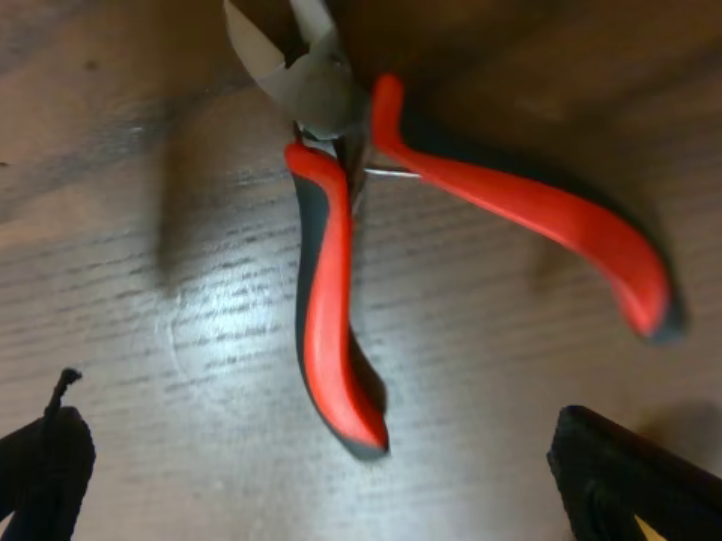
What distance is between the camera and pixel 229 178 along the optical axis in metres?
0.101

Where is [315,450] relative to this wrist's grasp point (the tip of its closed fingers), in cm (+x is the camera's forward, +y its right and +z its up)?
(4.3, -0.4, -1.6)

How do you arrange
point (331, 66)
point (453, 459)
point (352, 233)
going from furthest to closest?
point (453, 459)
point (352, 233)
point (331, 66)

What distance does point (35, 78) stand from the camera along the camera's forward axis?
0.091 meters

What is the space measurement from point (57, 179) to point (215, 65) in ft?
0.143

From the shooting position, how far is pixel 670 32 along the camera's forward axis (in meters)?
0.091

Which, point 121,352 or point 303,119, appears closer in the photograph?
point 303,119

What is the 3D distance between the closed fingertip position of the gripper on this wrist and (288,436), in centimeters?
4.4

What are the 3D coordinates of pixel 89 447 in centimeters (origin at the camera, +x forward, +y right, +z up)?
(9.1, -5.4, -3.5)

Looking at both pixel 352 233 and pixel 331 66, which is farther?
pixel 352 233

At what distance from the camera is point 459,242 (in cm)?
10.9

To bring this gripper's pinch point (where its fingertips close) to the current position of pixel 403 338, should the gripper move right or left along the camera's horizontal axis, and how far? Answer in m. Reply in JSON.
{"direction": "right", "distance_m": 0.019}

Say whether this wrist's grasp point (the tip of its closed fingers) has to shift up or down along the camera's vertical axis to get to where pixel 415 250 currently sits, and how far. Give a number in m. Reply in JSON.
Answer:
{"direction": "up", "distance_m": 0.039}

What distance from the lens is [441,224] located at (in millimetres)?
107

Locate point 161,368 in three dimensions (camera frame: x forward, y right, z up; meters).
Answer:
(0.124, -0.052, -0.026)

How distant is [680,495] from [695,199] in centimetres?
6.3

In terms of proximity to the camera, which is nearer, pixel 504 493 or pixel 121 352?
pixel 121 352

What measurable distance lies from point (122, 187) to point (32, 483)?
59mm

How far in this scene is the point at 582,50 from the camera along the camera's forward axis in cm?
9.2

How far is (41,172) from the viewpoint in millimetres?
99

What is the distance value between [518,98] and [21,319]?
0.413ft

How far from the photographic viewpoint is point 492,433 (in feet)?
0.442

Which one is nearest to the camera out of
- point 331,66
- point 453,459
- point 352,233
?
point 331,66

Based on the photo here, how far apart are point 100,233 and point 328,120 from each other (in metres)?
0.059

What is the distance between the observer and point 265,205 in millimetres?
104

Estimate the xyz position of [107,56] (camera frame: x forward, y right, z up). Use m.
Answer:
(0.089, -0.049, 0.041)
